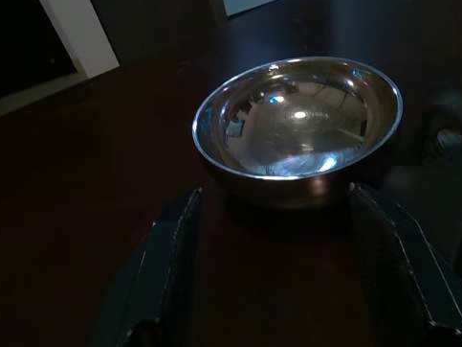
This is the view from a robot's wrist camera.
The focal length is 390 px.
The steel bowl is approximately 149mm in width.
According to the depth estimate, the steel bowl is 341mm from the camera.
